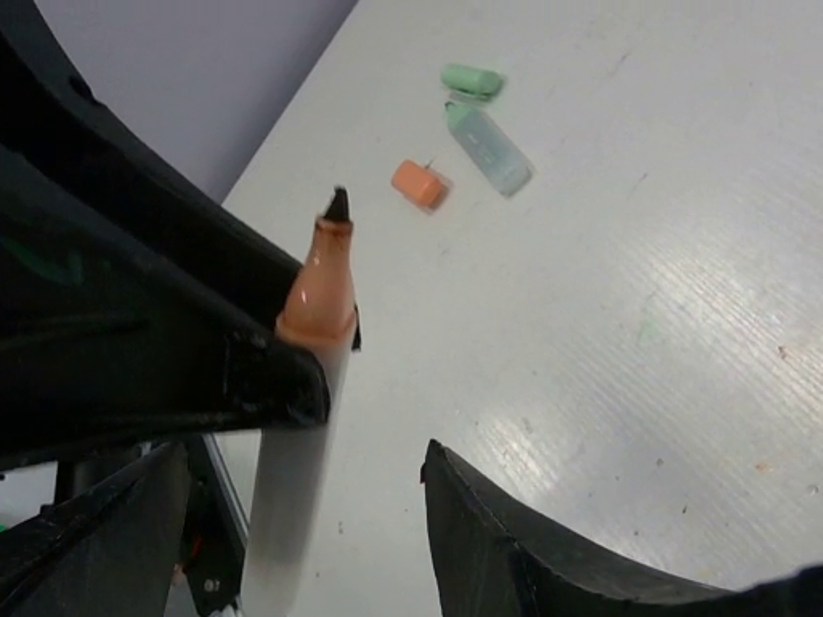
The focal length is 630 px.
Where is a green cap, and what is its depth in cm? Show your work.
Position in the image: (470, 80)
Edge pixels: (442, 75), (500, 88)
Apparent span = √((500 − 442)² + (88 − 75)²) = 59 px
Real span ≈ 4.5 cm
Distance from the camera = focal length × real span / apparent span = 630 × 4.5 / 59 = 48.1 cm
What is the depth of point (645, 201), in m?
0.36
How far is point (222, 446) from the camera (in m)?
0.59
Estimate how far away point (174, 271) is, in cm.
11.0
